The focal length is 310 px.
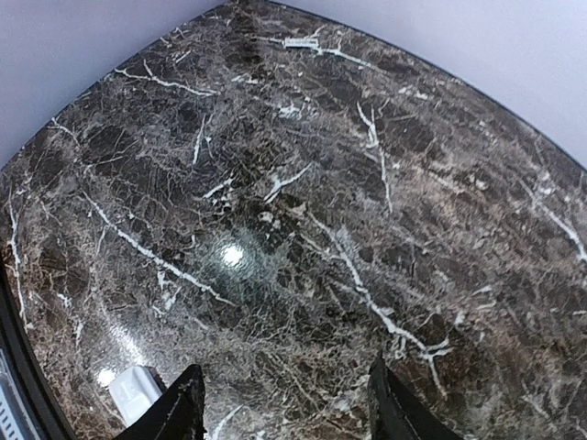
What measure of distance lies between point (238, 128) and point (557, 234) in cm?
43.1

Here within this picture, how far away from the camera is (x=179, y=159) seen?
0.38 m

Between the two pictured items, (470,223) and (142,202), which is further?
(142,202)

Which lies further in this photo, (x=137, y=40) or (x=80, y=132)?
(x=137, y=40)

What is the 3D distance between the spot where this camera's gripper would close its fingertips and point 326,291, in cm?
20.1

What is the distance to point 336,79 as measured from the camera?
1.397 feet

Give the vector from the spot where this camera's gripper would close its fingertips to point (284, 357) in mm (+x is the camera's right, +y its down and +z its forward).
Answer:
(-1, 71, 172)

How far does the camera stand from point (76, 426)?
239 millimetres

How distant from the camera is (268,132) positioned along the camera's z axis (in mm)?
388

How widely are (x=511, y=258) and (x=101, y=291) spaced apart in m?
0.46

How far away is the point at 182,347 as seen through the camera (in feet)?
0.91

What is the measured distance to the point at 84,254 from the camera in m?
0.33

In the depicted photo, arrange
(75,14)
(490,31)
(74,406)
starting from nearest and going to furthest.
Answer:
(74,406), (490,31), (75,14)

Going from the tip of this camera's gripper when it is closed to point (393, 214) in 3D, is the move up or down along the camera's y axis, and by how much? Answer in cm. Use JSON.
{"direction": "up", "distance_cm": 5.9}

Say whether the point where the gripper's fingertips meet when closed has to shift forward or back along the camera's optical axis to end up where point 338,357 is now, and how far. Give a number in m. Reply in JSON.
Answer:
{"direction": "forward", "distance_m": 0.167}

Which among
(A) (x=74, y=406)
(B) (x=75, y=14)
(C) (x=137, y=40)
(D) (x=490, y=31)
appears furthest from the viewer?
(C) (x=137, y=40)

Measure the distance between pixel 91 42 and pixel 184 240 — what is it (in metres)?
0.50

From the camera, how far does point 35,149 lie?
1.467 ft

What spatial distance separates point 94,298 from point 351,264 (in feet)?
0.94

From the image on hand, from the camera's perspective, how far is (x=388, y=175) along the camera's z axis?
0.34 meters

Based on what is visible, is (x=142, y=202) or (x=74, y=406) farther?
(x=142, y=202)

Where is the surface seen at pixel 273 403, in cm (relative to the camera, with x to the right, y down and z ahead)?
(-1.0, 16.2, 24.7)

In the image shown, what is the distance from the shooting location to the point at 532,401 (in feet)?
0.69

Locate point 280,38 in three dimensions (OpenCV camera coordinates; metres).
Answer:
(-0.008, -0.322, 0.494)

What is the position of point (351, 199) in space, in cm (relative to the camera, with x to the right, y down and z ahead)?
(7.2, -2.3, 33.2)

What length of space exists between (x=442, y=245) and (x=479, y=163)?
13.2 centimetres

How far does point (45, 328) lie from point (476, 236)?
515mm
